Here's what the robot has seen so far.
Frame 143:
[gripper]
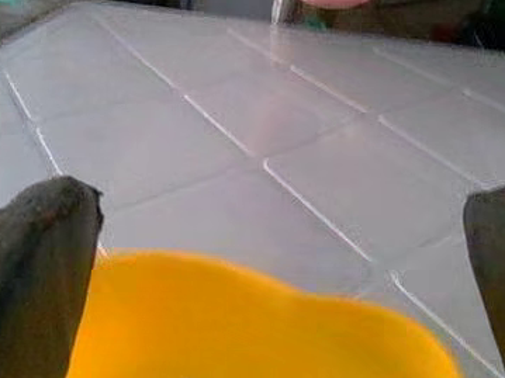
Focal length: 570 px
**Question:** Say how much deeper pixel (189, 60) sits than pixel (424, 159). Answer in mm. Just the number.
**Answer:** 112

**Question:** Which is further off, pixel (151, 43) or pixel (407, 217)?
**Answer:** pixel (151, 43)

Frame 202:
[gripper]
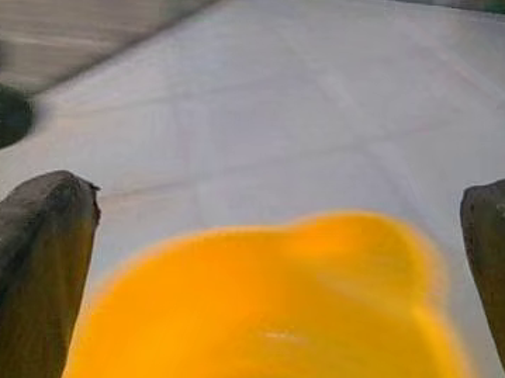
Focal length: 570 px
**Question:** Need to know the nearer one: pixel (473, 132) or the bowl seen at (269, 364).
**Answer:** bowl seen at (269, 364)

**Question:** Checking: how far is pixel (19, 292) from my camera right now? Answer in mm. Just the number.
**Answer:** 66

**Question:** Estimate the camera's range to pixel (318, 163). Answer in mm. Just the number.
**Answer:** 330

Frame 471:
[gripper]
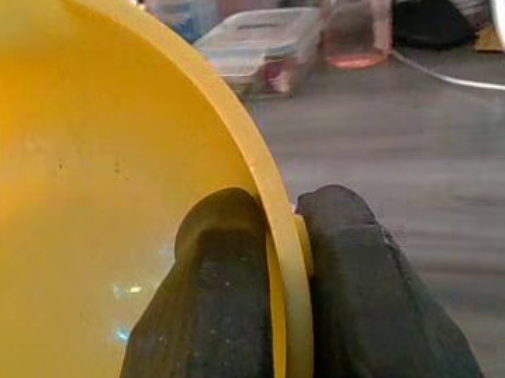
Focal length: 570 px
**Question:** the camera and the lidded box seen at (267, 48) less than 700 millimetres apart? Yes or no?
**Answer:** Yes

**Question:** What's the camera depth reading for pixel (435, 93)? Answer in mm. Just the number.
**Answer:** 525

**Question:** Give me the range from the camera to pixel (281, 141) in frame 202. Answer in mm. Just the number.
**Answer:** 351

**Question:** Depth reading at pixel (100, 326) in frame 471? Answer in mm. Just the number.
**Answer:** 127

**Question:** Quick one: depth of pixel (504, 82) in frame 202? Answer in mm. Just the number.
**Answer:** 417

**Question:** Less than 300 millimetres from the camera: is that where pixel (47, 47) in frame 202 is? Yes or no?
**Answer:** No

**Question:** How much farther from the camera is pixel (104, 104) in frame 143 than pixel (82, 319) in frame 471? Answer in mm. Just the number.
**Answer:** 246

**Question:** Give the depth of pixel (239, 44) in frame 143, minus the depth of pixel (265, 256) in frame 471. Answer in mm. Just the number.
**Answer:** 434

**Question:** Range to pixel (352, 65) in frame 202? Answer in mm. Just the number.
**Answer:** 447

